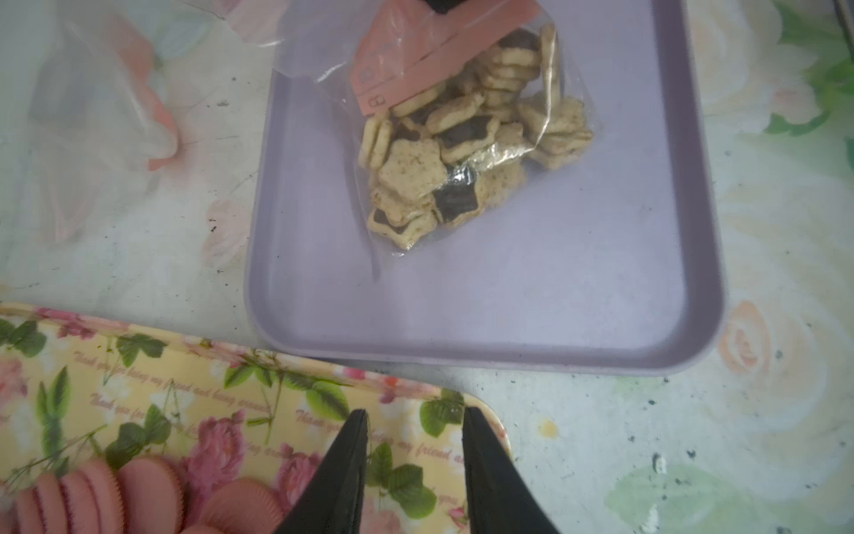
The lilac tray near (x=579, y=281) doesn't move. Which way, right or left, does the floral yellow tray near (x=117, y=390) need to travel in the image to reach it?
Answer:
right
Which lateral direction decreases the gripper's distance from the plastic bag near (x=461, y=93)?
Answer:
right
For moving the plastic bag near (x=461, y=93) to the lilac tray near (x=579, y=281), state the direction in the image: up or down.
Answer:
down
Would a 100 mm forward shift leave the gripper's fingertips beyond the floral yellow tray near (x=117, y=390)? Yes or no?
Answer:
yes
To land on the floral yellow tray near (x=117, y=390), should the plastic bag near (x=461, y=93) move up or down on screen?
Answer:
down
